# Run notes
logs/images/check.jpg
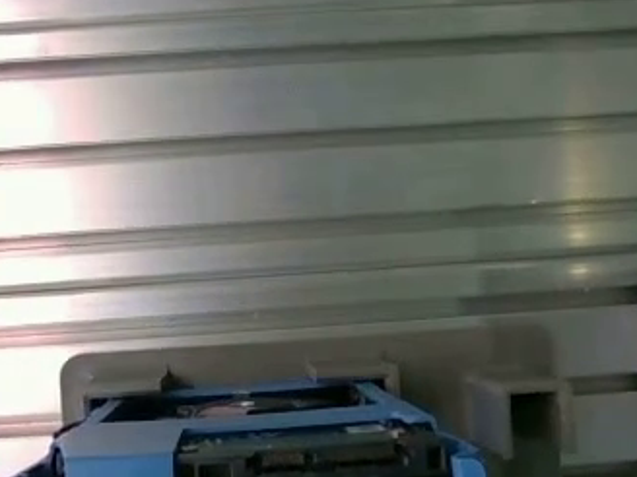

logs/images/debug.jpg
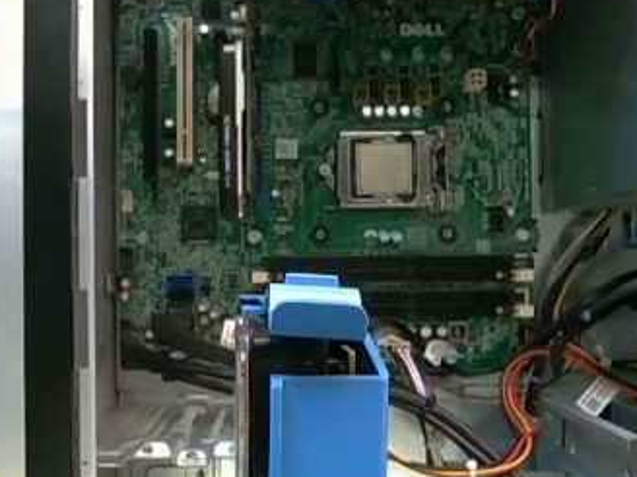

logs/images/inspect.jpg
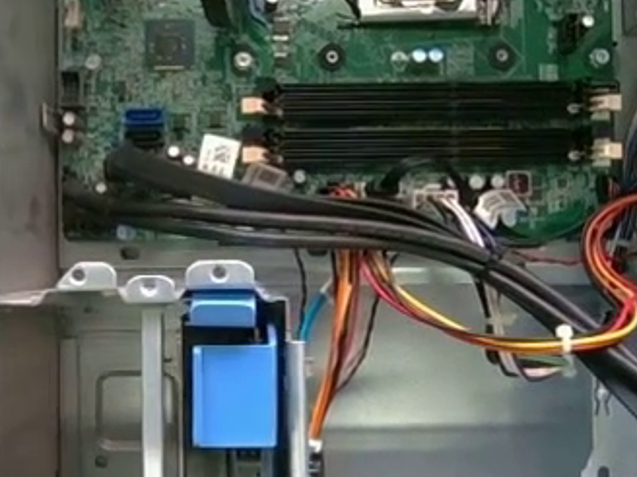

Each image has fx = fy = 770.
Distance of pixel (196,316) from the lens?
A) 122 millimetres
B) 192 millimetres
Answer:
B) 192 millimetres
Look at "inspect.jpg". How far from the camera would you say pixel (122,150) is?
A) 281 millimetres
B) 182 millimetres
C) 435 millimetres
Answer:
A) 281 millimetres
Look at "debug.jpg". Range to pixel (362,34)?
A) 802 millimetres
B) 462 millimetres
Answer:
B) 462 millimetres
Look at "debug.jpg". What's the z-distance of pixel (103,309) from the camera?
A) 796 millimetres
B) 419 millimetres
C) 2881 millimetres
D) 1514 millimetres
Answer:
B) 419 millimetres
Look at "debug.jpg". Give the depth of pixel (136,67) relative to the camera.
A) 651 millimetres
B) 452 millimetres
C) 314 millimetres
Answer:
B) 452 millimetres
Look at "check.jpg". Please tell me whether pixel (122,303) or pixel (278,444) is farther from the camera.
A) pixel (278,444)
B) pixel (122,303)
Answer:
B) pixel (122,303)
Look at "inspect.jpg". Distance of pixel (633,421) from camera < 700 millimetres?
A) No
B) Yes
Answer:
B) Yes
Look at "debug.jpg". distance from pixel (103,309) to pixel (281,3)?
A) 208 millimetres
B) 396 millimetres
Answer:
A) 208 millimetres
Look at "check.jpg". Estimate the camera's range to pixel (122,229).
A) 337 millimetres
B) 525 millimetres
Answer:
A) 337 millimetres
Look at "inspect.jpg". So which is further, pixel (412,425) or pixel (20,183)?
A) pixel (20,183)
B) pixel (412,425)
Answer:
B) pixel (412,425)
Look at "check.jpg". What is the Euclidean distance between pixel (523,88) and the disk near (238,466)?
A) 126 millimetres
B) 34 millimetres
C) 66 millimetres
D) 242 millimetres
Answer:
D) 242 millimetres
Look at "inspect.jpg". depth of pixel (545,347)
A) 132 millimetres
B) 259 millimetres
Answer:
B) 259 millimetres
